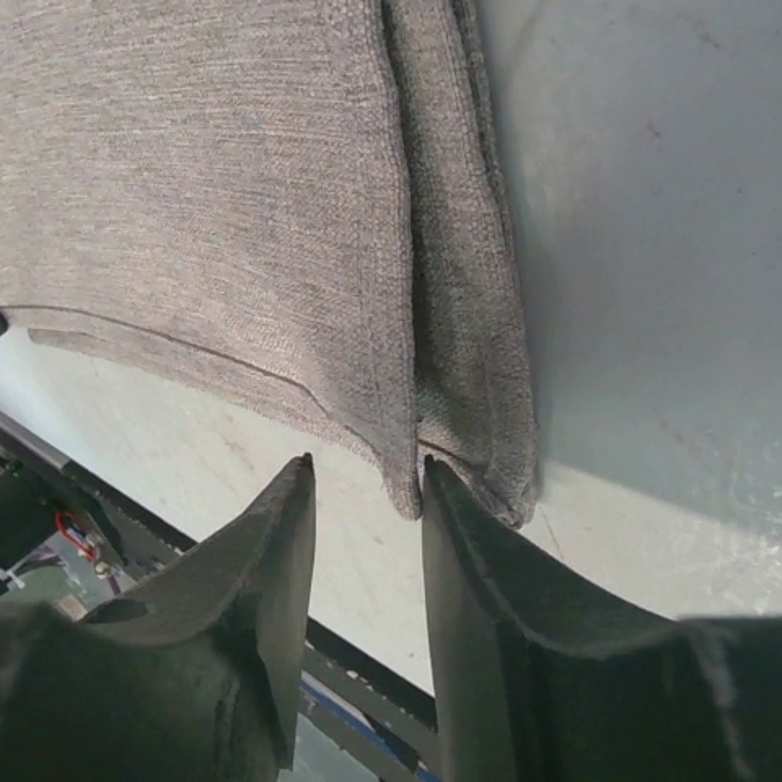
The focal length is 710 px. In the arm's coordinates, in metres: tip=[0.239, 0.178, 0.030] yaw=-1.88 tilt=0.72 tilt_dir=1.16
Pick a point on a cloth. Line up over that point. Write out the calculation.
Cloth: at (193, 175)
Spot straight below the gripper: (389, 449)
Offset right in the picture ≈ -0.064 m
Offset up in the picture ≈ 0.038 m
Picture right, in the arm's axes = (cos(yaw), sin(yaw)) = (cos(-1.88), sin(-1.88)) = (-0.304, -0.953)
Picture up, in the arm's axes = (-sin(yaw), cos(yaw)) = (0.953, -0.304)
Move = offset right × picture right + offset up × picture up = -0.064 × (-0.304, -0.953) + 0.038 × (0.953, -0.304) = (0.056, 0.049) m
Target = tip + move = (0.239, 0.178) + (0.056, 0.049) = (0.295, 0.227) m
Length of the move = √(0.056² + 0.049²) = 0.074 m
Lined up before moving (within 0.02 m)? 0.074 ≥ 0.02, so no
